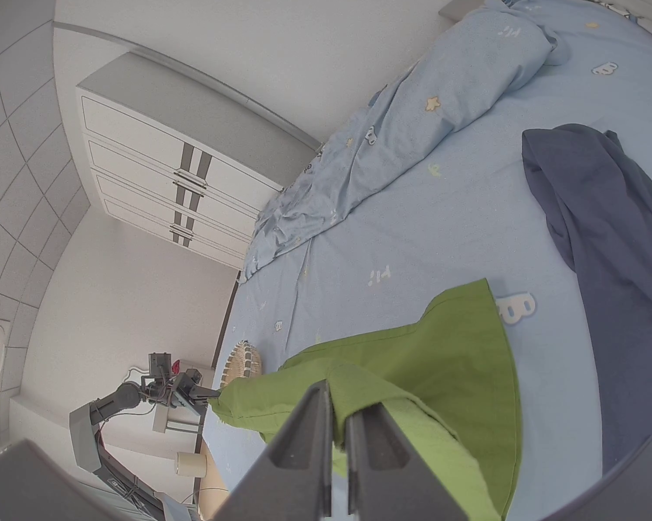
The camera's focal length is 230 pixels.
The surface at 253,192 and the surface at 159,375 differ in depth, and the closer of them is the surface at 159,375.
In this image, the depth of the surface at 160,199 is roughly 1.6 metres.
From where the picture was taken, the surface at 526,186 is about 0.2 metres away.
